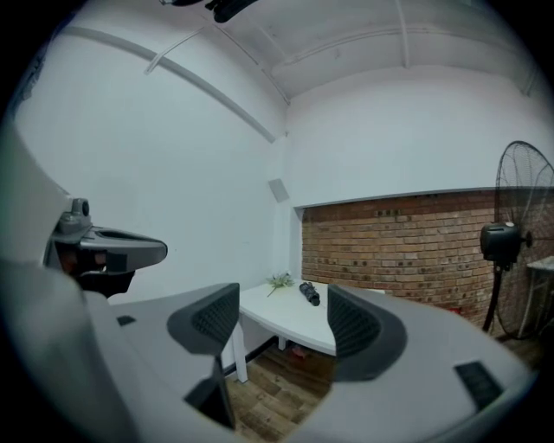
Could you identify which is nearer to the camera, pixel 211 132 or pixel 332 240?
pixel 211 132

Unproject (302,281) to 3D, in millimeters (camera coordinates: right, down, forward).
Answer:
(171, 494, 987)

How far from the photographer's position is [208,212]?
28.29 inches

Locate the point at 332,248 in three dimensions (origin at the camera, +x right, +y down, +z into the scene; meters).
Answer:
(0.467, 0.255, 1.118)

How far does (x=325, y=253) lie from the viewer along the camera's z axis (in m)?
1.148

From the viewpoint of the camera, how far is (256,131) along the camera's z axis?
1118 mm

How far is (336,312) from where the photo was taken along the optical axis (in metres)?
0.074

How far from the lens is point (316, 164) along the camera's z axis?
116.3cm

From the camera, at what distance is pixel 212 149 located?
0.749 meters

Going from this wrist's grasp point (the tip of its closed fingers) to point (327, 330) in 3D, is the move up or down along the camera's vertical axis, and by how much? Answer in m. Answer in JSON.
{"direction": "down", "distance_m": 0.353}

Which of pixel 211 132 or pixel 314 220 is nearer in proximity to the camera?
pixel 211 132

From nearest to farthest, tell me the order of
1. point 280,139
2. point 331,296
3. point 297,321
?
point 331,296 < point 297,321 < point 280,139

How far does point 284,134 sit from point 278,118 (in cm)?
22.1

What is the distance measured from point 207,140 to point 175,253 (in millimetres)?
726

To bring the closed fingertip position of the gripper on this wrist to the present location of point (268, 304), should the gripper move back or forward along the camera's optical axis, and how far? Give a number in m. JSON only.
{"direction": "forward", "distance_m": 0.496}

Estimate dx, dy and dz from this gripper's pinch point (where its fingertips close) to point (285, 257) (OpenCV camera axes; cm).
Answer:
(4.2, 28.0, 104.4)

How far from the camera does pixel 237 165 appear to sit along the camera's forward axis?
3.026 feet

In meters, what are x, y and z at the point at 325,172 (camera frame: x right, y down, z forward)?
(0.396, -0.438, 1.104)

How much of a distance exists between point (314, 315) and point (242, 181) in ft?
3.189

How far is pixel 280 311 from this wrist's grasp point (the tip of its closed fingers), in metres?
0.570

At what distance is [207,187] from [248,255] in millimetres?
561

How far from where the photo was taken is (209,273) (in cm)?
68.2

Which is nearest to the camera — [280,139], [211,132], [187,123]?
[187,123]

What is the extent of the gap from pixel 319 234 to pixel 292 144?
3.470 feet

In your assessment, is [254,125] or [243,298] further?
[254,125]

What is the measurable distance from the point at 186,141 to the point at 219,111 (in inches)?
16.83

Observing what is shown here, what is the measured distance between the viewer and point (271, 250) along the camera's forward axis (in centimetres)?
116.7
